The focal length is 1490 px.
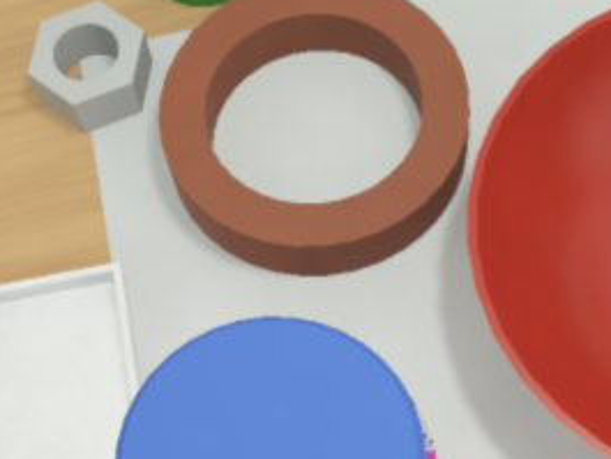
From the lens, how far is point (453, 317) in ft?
1.66

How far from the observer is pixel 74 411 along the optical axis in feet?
1.63

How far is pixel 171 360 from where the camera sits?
35.7 cm

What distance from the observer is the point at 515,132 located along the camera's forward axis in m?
0.49

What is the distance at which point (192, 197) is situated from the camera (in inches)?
19.91

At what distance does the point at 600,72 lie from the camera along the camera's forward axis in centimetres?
50.6

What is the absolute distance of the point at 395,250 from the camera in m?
0.51
